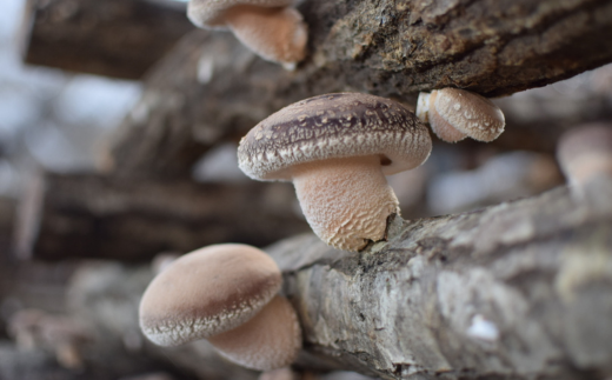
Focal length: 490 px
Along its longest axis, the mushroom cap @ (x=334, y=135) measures 5.5 cm.
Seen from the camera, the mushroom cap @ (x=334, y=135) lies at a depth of 13.8 cm.
